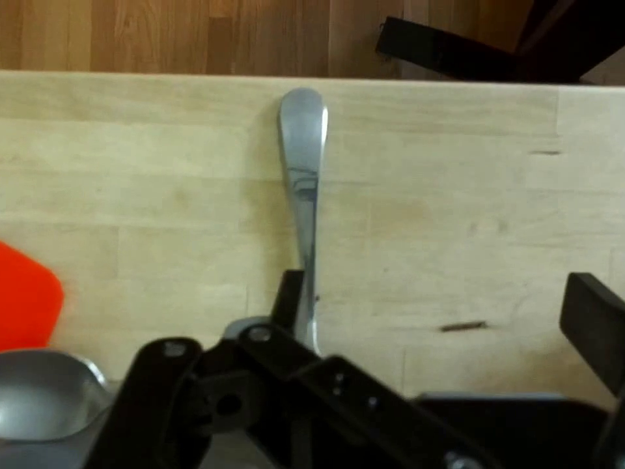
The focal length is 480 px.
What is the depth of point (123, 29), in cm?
114.3
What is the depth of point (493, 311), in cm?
20.7
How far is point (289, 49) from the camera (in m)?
1.12
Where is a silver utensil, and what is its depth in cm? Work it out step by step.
Location: (28, 395)
Edge pixels: (24, 349), (24, 440)
Span in pixels = 440 - 349 = 91 px
Physical span: about 3.8 cm
Distance from the camera = focal length * physical span / span in pixels = 480 * 3.8 / 91 = 20.0 cm
